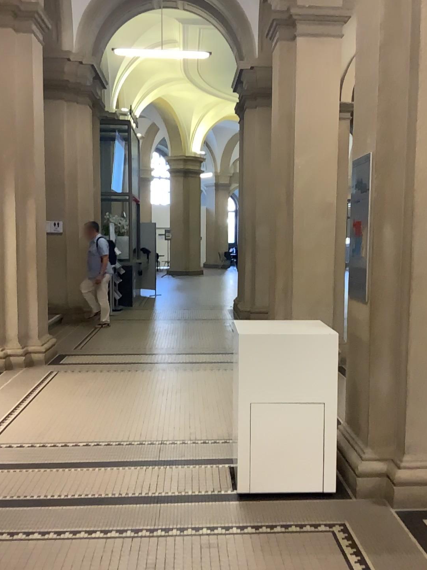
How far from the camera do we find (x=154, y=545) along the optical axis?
3.18 m

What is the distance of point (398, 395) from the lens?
3718 millimetres

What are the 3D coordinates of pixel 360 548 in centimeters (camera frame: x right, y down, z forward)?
(74, 132, 313)

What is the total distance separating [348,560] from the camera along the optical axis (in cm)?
301

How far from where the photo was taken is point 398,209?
3.63 metres

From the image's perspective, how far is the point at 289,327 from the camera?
3730 millimetres

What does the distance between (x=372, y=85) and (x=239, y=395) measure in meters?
2.01

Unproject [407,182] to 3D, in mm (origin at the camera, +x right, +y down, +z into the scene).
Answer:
(1117, -588, 3577)

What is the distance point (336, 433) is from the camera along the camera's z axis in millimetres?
4070

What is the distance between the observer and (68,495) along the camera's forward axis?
3790 millimetres

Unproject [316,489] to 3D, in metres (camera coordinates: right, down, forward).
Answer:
(0.61, 1.21, 3.71)

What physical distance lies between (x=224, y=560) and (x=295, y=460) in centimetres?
89

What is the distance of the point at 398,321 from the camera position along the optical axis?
3678 mm

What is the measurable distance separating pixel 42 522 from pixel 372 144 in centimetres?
285

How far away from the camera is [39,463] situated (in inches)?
169
